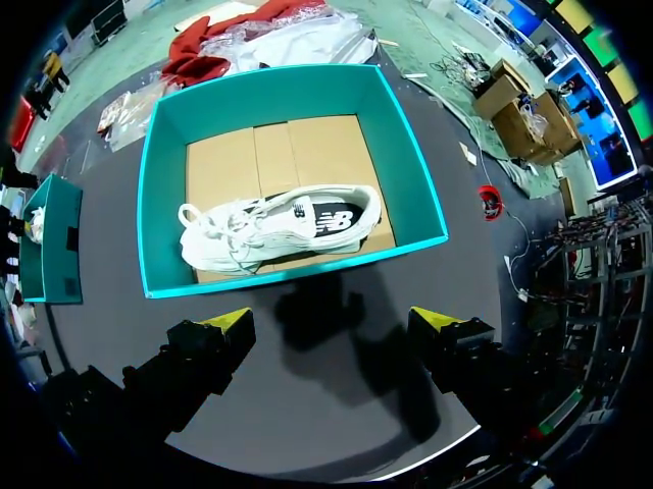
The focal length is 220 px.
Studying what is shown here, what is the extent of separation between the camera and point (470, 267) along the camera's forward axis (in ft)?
1.292

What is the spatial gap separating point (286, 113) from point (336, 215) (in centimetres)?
22.1

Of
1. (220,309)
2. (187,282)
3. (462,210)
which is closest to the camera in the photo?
(187,282)

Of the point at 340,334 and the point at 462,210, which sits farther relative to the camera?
the point at 462,210

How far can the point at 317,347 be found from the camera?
32.4 cm

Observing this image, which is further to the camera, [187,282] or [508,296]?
[508,296]

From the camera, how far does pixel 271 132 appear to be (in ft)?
1.200

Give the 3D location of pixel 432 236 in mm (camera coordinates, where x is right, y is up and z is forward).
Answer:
(134, -2, 260)

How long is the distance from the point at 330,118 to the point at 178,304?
453mm

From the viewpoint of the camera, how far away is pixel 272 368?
307 mm

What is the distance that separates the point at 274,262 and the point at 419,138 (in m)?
0.407

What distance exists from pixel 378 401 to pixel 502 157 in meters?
2.198

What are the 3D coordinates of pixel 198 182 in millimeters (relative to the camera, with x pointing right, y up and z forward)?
(-234, 94, 330)

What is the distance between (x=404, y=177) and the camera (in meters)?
0.296

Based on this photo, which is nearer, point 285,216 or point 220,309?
point 285,216

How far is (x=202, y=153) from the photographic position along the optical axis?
338mm

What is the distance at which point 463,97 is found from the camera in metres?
1.575

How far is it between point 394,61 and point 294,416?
8.014 feet

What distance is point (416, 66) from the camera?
5.073ft

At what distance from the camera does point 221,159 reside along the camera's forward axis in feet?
1.125

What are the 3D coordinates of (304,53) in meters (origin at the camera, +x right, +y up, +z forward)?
(-0.197, 1.472, 1.284)

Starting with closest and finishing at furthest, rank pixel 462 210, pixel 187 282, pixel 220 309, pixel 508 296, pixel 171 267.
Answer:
pixel 171 267 < pixel 187 282 < pixel 220 309 < pixel 462 210 < pixel 508 296

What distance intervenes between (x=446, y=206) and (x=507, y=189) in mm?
1782
